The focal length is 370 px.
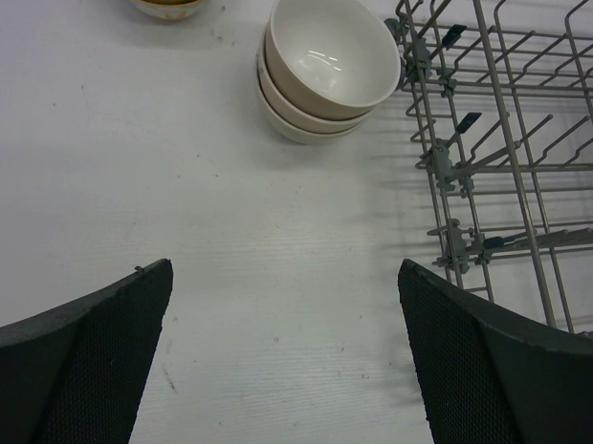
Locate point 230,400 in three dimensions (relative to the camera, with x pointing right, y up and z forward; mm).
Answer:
(-57, -155, 322)

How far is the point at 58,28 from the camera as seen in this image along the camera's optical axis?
35.6cm

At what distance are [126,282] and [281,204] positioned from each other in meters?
0.26

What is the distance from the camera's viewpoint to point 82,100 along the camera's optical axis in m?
0.35

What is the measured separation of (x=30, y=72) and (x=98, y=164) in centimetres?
10.8

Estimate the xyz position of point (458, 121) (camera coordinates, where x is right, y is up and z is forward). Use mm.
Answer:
(190, 118, 433)

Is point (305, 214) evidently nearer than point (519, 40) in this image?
Yes

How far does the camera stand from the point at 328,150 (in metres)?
0.39

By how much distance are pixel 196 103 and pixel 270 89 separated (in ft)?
0.34

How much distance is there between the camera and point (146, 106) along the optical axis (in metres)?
0.36

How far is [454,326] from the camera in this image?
0.10m

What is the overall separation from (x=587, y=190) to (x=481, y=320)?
1.612 feet

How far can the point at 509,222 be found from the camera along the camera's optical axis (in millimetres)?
420

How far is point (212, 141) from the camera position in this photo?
36.7 centimetres

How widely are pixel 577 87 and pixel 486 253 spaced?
1.081 feet

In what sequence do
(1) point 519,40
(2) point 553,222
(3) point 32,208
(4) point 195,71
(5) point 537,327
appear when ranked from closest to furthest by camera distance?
(5) point 537,327
(3) point 32,208
(4) point 195,71
(2) point 553,222
(1) point 519,40

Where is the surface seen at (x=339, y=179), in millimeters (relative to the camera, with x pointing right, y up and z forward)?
(44, 45, 389)

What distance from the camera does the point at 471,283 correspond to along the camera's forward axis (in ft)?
1.28

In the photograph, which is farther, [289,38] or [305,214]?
[305,214]

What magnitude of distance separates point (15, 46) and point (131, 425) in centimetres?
38.1

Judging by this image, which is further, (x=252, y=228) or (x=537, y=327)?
(x=252, y=228)

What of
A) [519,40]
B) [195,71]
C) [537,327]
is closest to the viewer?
[537,327]

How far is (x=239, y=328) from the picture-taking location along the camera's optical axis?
336mm
